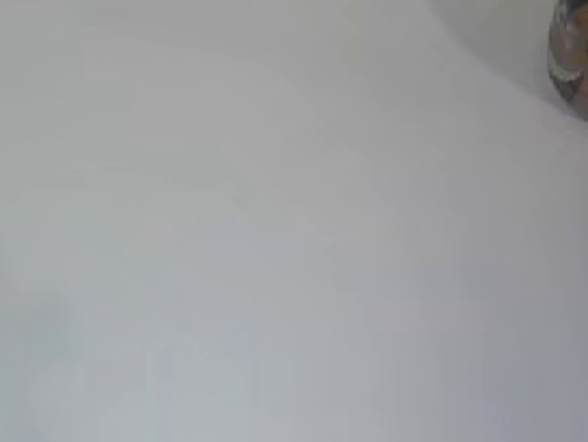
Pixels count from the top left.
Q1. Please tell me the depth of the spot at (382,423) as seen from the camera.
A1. 40.1 centimetres

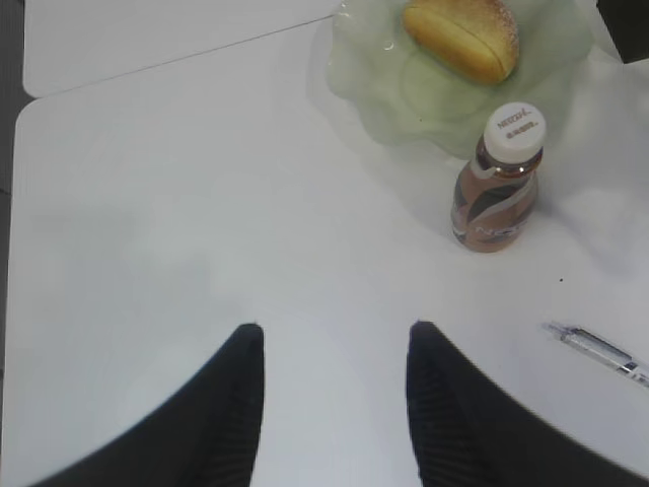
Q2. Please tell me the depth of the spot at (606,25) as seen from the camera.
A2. 46.9 centimetres

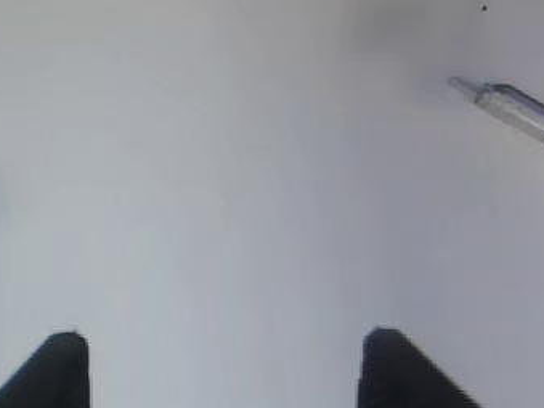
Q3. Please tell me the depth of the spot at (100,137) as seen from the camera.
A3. 38.2 centimetres

